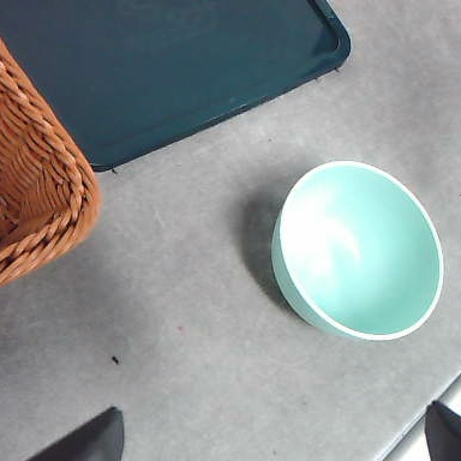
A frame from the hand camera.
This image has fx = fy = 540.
In the wrist cam view, is the wicker basket located at 23,195 up or down from where the gripper points, and by how much? Give it in cm. Return JSON. Positive means down. Answer: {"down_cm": -1.4}
distance left right from fingers to the wicker basket located at 23,195? Give it in cm. Return JSON. Positive means right. Answer: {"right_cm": -13.9}
